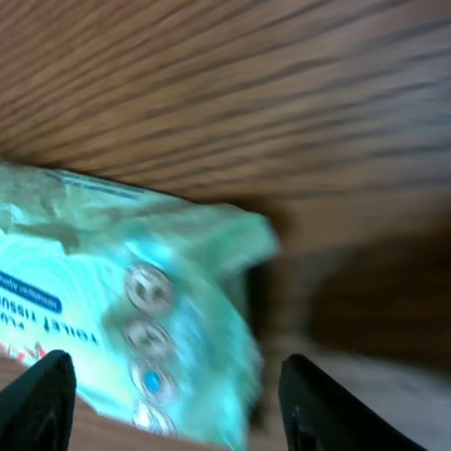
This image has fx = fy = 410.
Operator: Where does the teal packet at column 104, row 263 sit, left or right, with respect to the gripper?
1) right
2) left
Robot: 2
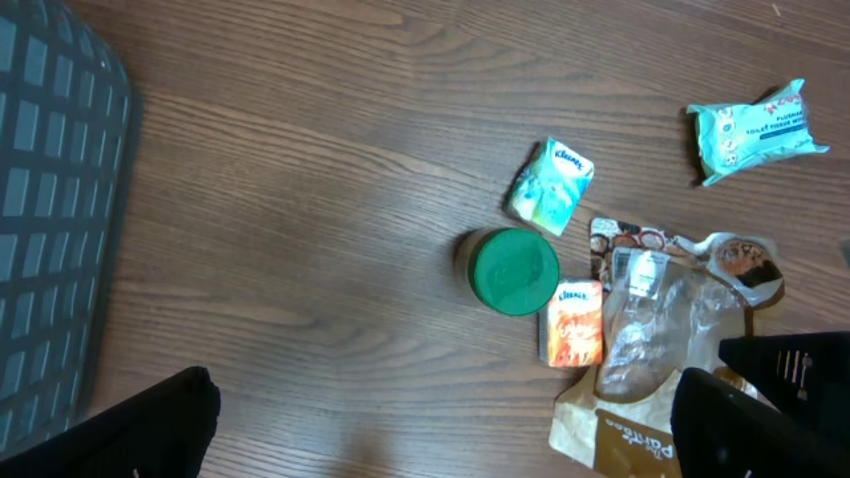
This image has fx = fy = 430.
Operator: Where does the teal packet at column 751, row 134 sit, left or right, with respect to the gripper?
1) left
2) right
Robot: 2
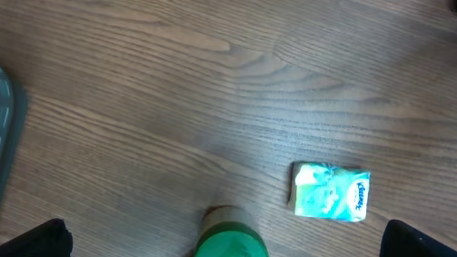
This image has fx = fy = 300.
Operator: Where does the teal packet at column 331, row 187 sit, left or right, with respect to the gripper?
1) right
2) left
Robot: 1
